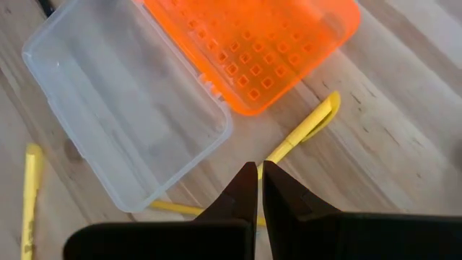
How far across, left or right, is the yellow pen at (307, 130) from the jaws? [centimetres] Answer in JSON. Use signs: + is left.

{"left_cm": -5.5}

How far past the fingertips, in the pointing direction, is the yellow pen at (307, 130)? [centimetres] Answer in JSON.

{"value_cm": 10.6}

